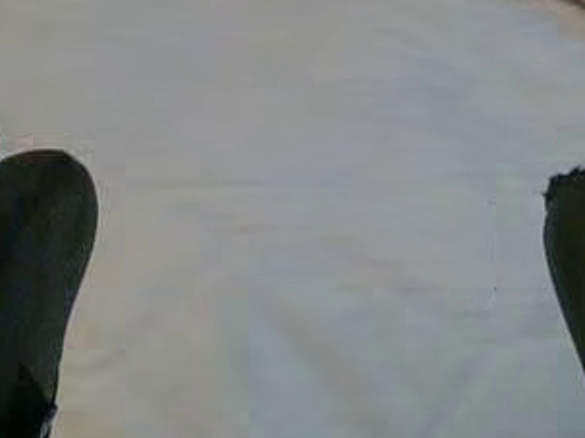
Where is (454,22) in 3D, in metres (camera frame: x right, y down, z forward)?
(0.101, -0.122, 0.485)

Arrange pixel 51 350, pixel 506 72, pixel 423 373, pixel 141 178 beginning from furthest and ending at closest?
pixel 506 72 → pixel 141 178 → pixel 423 373 → pixel 51 350

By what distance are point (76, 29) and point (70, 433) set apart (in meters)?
0.273

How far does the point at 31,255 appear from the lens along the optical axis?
78mm

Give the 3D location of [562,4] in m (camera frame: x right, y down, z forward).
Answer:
(0.172, -0.136, 0.498)

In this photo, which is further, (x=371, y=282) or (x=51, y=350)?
(x=371, y=282)

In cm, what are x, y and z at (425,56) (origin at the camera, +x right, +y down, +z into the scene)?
(7.8, -9.5, 46.0)

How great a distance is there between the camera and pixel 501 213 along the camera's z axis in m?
0.379

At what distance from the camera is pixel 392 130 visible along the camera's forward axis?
41.7 centimetres

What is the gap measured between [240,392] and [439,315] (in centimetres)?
9.1

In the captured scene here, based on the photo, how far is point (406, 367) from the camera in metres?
0.335

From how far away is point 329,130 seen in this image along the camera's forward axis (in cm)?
41.7

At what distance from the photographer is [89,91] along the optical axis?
44.1cm

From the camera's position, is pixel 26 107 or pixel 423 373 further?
pixel 26 107

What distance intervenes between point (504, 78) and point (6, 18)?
1.032ft

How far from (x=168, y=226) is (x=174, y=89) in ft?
0.349

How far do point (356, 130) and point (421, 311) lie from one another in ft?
0.371

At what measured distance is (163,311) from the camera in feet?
1.114

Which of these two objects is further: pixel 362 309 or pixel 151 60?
pixel 151 60

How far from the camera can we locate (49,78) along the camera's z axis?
44.9 centimetres

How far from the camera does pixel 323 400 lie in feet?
1.068

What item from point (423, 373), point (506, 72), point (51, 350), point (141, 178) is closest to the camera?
point (51, 350)

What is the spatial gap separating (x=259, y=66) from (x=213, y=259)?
0.147 m
